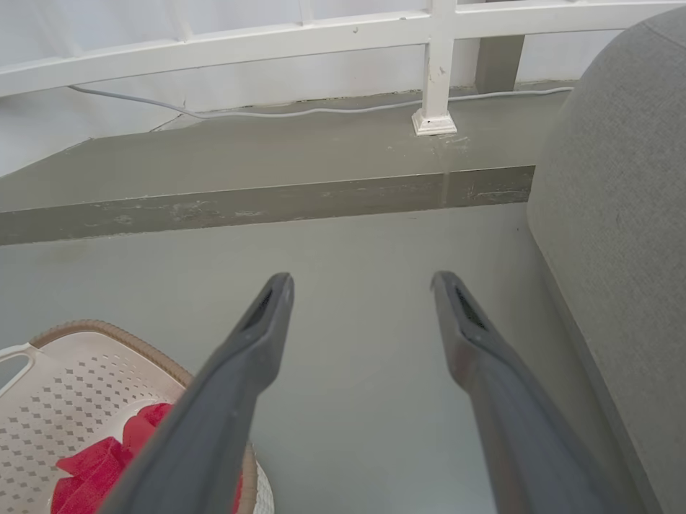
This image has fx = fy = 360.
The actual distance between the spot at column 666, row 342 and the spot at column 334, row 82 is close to 0.789 m.
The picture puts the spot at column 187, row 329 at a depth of 0.491 m.
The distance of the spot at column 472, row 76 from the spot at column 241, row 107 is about 0.551 m.
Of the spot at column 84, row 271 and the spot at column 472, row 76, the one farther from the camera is the spot at column 472, row 76.
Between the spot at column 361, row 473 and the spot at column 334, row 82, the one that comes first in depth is the spot at column 361, row 473.
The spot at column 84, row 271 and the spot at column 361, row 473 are 0.554 m apart.
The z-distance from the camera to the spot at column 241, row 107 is 0.853 m.
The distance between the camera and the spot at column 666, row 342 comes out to 0.211 m.
